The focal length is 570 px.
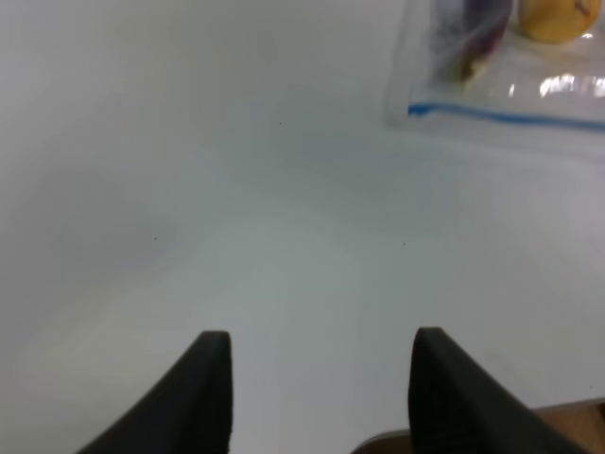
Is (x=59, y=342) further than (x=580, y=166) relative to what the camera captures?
No

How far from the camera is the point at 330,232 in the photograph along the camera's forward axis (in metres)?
0.387

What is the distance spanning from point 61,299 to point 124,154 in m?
0.118

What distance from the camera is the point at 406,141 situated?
17.38 inches

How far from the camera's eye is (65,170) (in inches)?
15.75

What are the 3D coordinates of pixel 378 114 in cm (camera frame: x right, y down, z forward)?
(5.6, -9.2, 45.6)

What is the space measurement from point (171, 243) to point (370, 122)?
0.183 m

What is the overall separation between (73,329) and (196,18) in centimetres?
30.3

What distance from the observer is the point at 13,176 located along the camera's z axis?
395 millimetres

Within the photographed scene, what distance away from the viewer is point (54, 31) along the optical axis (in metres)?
0.486

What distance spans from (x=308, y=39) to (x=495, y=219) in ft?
0.755

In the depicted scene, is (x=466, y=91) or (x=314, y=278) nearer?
(x=314, y=278)

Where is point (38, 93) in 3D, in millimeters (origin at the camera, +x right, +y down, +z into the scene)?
(-205, -105, 442)

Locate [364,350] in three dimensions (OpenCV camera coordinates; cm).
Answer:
(3.3, 7.1, 33.8)

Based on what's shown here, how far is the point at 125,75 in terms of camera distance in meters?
0.459

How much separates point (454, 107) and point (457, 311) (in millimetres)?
188

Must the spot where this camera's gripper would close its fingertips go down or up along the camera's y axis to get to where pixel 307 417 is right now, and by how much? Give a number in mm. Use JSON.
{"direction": "down", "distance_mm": 71}

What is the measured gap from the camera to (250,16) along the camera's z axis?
51.7 centimetres

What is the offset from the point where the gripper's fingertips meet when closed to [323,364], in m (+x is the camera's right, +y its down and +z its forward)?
(0.006, 0.047, 0.207)

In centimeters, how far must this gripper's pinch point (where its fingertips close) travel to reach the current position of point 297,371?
21.0

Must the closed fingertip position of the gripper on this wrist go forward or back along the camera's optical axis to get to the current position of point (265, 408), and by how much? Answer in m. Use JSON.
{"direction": "forward", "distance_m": 0.190}

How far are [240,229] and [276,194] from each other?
3.9 cm

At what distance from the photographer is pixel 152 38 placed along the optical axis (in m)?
0.489

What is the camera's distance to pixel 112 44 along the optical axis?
48.0 centimetres

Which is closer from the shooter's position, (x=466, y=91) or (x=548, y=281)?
(x=548, y=281)
